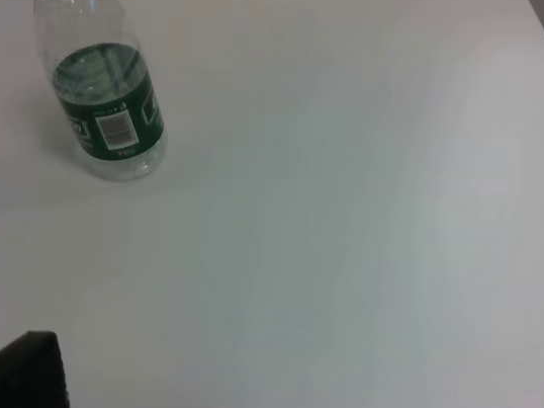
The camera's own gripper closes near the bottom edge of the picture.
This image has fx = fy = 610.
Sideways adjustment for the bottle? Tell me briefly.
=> About 123 mm left, I think.
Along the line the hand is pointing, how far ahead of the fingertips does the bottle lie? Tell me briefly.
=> 270 mm or so.
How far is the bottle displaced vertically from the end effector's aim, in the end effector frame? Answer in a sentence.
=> That's 40 mm up, gripper frame.
